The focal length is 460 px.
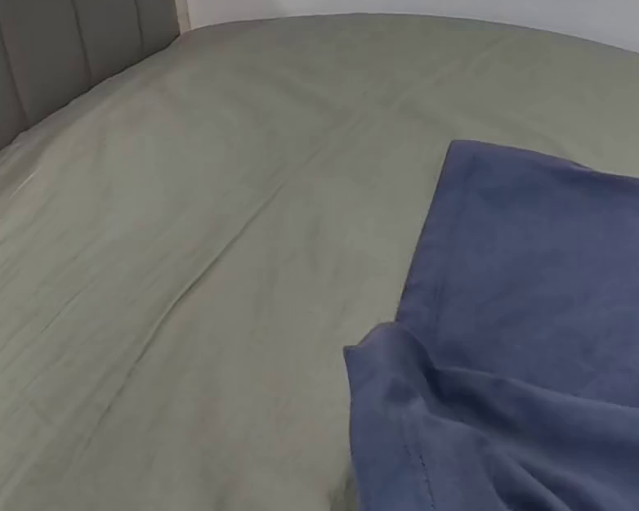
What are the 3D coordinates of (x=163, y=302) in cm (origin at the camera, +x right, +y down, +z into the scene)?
(-8.7, 2.2, 25.3)

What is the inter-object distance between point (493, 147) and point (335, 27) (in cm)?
58.5

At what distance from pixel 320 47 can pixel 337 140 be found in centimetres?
36.5

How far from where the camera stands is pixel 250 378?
203mm

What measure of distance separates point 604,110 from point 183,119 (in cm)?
44.0

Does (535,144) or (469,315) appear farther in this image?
(535,144)

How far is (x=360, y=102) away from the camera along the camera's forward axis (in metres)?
0.452

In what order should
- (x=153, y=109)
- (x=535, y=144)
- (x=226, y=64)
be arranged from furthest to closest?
(x=226, y=64), (x=153, y=109), (x=535, y=144)

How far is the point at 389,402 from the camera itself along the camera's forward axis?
0.512 feet

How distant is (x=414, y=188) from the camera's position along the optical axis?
0.311 meters

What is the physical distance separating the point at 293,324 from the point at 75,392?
0.387ft

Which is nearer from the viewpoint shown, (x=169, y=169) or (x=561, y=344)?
(x=561, y=344)

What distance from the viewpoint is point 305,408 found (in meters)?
0.186

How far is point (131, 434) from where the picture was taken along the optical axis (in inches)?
7.45

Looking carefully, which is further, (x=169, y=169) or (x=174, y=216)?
(x=169, y=169)

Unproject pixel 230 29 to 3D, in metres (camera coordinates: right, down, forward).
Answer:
(-0.208, -0.488, 0.945)

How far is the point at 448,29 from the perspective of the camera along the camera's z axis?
0.755m

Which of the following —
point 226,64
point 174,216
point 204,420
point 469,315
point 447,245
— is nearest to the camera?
point 204,420

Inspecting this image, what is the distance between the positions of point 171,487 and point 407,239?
180 mm

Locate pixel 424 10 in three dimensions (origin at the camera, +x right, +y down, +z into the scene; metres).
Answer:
(0.178, -0.524, 0.896)

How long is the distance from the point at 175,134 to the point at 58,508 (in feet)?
1.175

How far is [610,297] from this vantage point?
0.702 feet

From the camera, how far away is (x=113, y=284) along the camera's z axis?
27.5cm
